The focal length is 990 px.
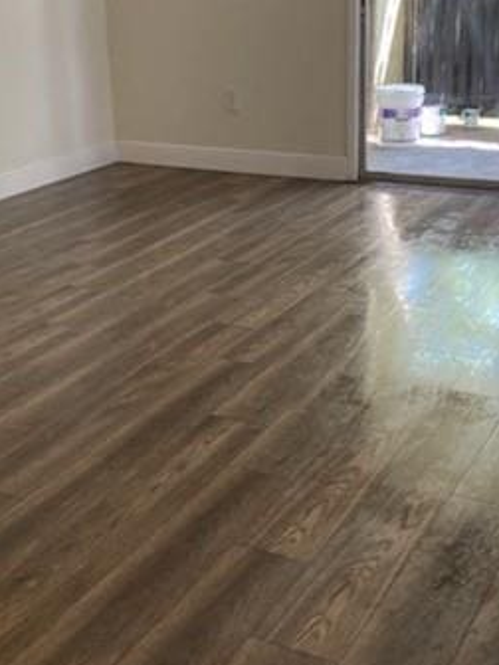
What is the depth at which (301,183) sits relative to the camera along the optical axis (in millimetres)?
5814

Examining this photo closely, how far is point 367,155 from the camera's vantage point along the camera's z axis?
587 cm

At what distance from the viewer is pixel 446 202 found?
5.32m

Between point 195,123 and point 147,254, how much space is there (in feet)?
6.33

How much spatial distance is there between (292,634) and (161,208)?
359cm

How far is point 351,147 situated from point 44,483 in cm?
365

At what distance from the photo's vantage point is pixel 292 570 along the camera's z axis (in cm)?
222

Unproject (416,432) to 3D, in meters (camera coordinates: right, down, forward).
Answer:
(0.47, 0.28, 2.81)

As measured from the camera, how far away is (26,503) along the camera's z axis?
2.52 meters

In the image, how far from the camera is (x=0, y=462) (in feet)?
8.97

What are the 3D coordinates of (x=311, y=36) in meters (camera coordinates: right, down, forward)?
(0.36, -1.71, 5.64)

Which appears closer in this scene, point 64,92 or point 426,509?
point 426,509

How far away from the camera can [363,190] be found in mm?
5600

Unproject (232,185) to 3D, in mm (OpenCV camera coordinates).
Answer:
(-100, -874, 5822)

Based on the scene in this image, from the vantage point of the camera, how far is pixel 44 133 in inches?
233

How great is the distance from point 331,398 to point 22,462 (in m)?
0.93

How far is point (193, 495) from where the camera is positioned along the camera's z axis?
2.53 meters

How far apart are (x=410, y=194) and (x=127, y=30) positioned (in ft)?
7.10

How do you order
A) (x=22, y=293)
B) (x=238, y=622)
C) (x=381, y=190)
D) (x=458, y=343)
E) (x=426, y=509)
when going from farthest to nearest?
(x=381, y=190)
(x=22, y=293)
(x=458, y=343)
(x=426, y=509)
(x=238, y=622)

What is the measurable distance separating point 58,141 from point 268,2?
1535 millimetres

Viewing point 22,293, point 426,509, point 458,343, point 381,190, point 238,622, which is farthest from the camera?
point 381,190

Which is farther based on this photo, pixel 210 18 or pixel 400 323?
pixel 210 18
